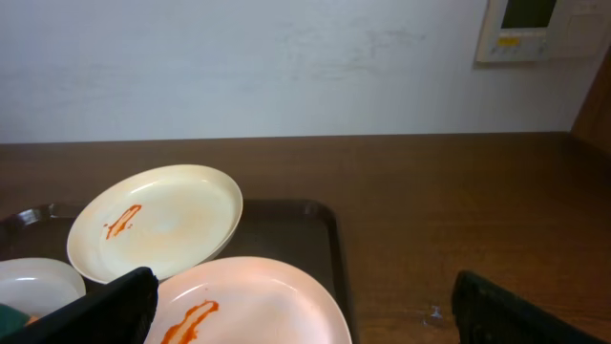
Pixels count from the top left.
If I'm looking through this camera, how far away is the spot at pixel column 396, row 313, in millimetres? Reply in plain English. The distance between the lens and the spot at pixel column 396, row 313 is 273mm.
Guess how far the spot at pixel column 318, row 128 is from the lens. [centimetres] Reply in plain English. The distance from the camera to the spot at pixel column 318, row 128 is 62.5cm.
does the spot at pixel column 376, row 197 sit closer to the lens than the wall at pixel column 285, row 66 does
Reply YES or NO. YES.
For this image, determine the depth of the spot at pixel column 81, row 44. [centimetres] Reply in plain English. The camera sees the spot at pixel column 81, row 44 at a depth of 53.8cm.
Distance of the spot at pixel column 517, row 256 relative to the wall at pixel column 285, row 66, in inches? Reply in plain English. Going straight from the wall at pixel column 285, row 66 to the spot at pixel column 517, row 256 covers 17.8in.
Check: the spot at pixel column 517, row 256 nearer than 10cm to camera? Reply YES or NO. NO.
